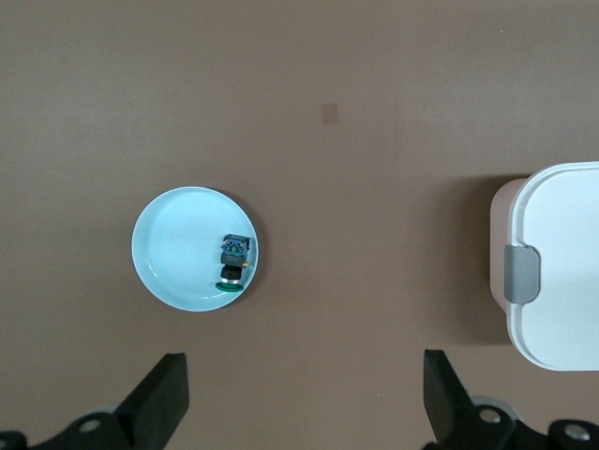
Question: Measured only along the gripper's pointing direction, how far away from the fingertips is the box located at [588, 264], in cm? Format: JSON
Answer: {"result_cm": 26.8}

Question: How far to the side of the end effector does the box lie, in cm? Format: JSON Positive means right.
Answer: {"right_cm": 28.8}

